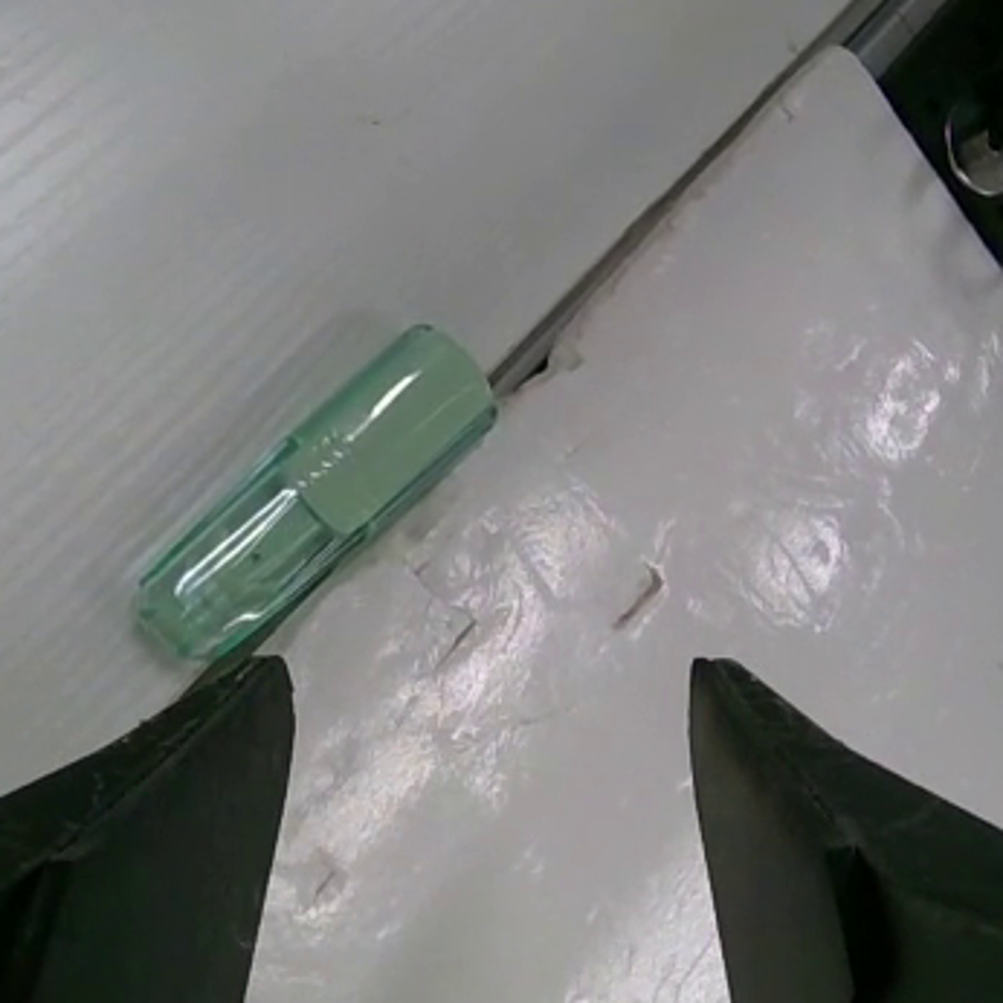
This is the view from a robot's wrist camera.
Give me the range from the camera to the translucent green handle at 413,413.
About 22.6 centimetres.

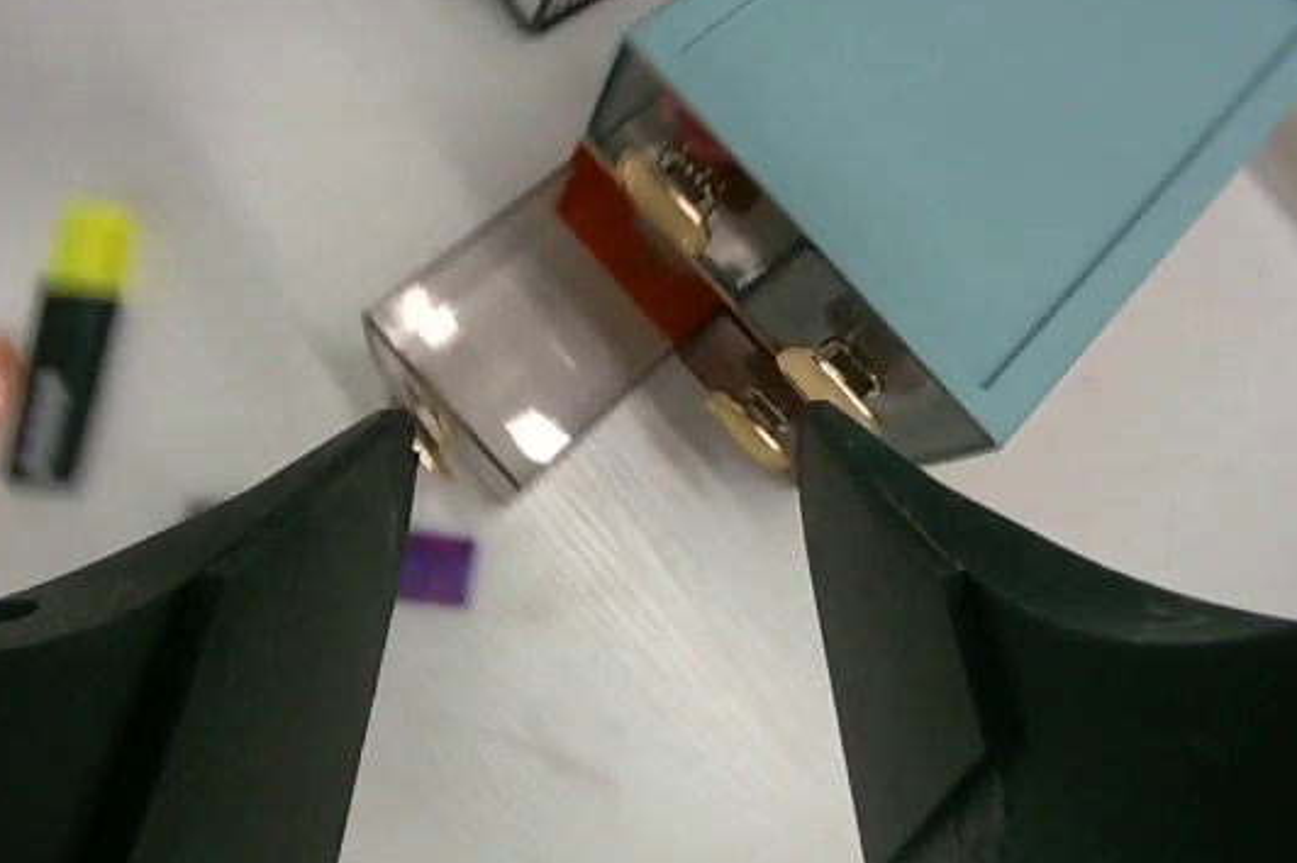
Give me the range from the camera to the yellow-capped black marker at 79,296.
About 34.6 centimetres.

